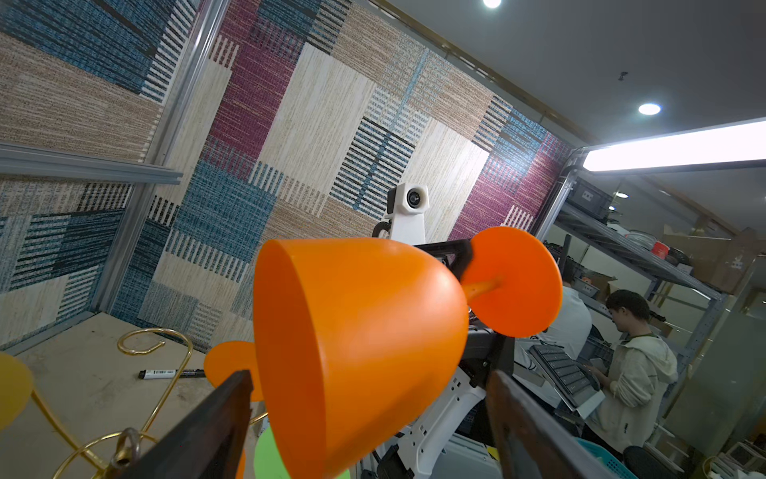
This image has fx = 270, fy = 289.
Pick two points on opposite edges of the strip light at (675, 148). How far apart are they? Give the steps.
Actual size ≈ 7.1 cm
Edge pixels: (673, 133), (679, 169)
Apparent size = √((679 - 673)² + (169 - 133)²) = 36 px
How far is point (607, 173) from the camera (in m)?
0.67
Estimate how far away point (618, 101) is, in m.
2.07
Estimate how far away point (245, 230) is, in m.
0.73
